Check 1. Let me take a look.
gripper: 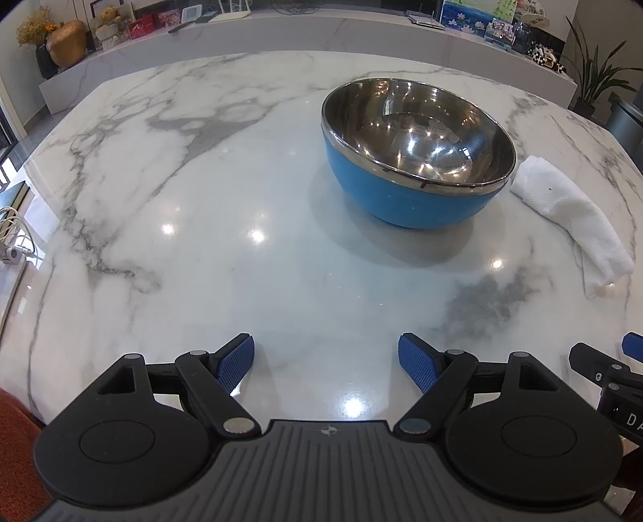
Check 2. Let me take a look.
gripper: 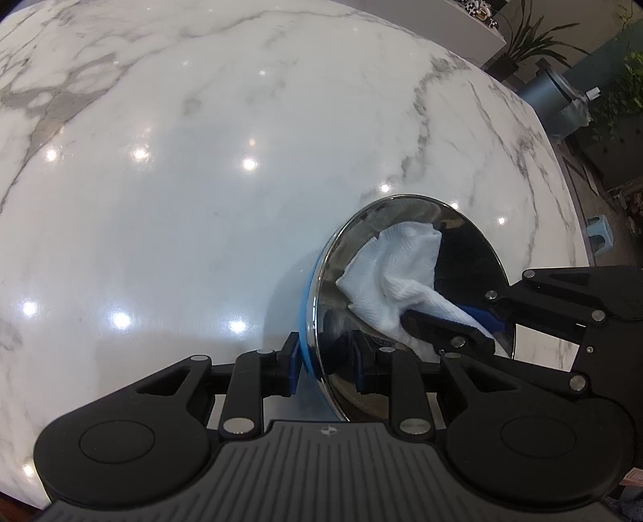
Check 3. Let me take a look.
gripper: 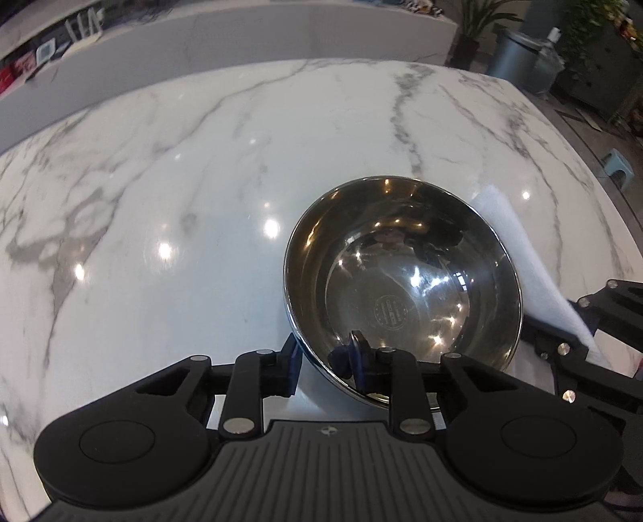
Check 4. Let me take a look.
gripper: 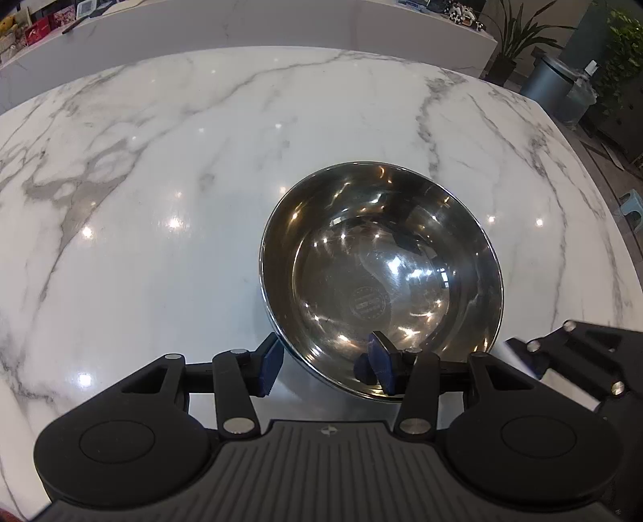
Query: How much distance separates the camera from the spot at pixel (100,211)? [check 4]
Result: 0.197 m from the camera.
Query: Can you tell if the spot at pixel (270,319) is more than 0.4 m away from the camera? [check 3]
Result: no
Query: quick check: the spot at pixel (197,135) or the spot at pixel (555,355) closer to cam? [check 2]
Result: The spot at pixel (197,135) is closer.
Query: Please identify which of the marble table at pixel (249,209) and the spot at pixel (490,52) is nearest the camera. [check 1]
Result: That would be the marble table at pixel (249,209).
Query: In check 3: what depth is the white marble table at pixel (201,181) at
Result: The white marble table at pixel (201,181) sits about 0.239 m away.
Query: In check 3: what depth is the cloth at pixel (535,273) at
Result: Roughly 0.138 m.
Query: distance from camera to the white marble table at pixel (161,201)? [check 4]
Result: The white marble table at pixel (161,201) sits about 0.210 m away.
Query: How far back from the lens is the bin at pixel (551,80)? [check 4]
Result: I'd say 1.055 m.
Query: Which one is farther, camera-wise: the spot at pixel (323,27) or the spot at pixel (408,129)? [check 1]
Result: The spot at pixel (323,27) lies farther out.
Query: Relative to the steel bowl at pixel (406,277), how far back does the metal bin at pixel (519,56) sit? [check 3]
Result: About 0.913 m.
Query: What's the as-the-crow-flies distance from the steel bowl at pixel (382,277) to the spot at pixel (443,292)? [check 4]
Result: roughly 0.038 m
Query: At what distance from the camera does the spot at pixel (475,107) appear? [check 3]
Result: Estimated at 0.369 m.
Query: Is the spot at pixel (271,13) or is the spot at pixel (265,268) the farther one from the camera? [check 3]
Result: The spot at pixel (271,13), I'd say.
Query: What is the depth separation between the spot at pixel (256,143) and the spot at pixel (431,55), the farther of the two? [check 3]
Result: By about 0.941 m.
